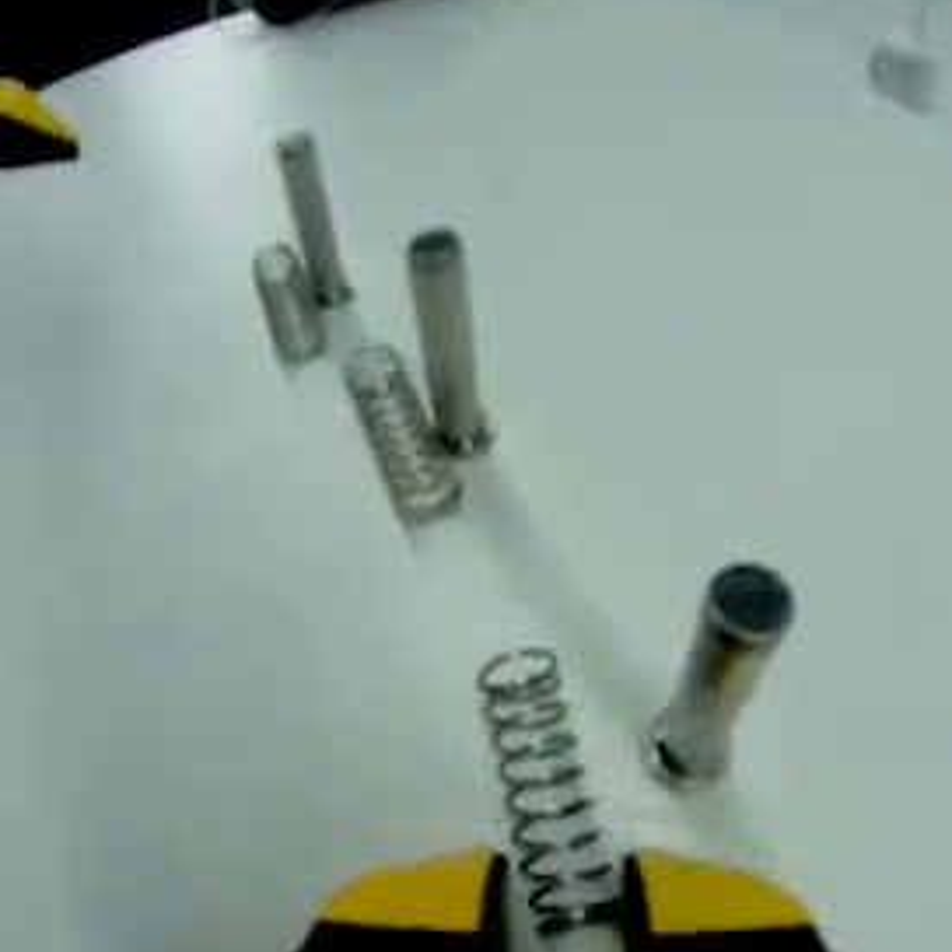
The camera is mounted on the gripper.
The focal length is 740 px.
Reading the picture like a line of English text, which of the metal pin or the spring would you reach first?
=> the spring
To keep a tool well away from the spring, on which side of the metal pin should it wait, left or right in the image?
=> right
